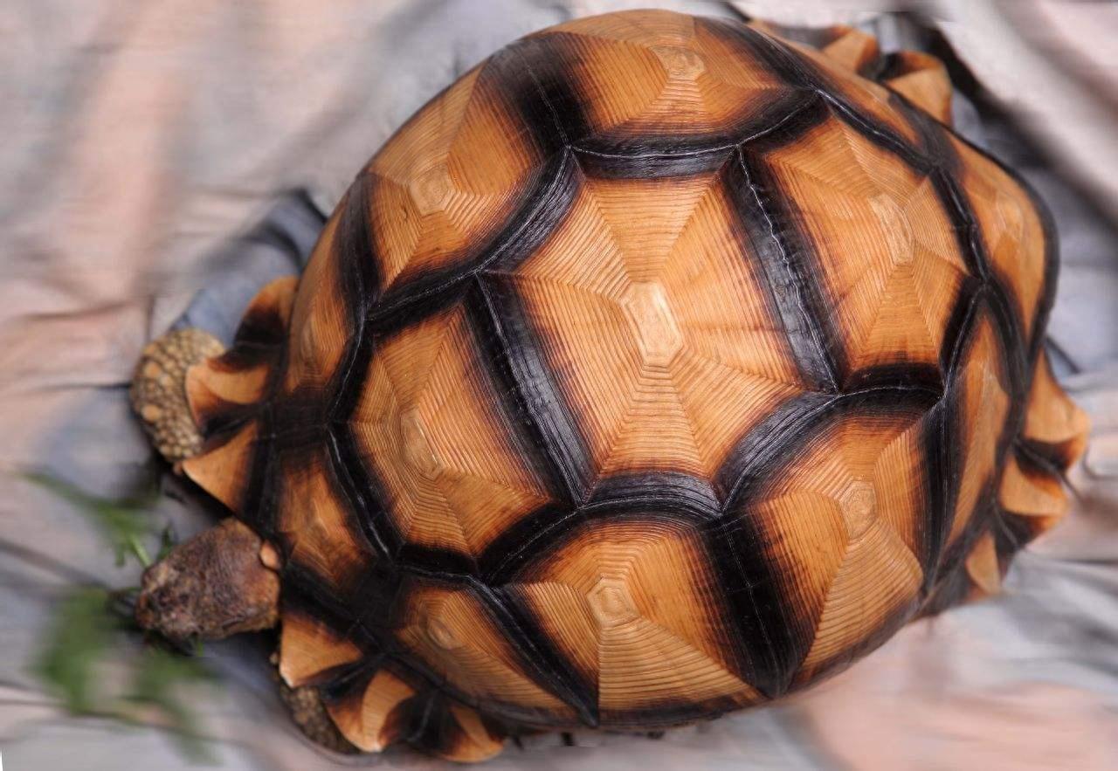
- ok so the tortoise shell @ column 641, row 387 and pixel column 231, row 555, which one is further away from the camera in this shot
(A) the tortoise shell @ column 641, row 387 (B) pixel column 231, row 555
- B
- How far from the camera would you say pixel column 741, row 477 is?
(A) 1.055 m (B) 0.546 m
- B
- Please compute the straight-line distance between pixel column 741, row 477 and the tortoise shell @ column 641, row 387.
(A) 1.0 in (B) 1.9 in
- B
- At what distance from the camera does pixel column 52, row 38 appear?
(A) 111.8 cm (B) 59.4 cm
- B
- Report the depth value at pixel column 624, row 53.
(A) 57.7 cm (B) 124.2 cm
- A
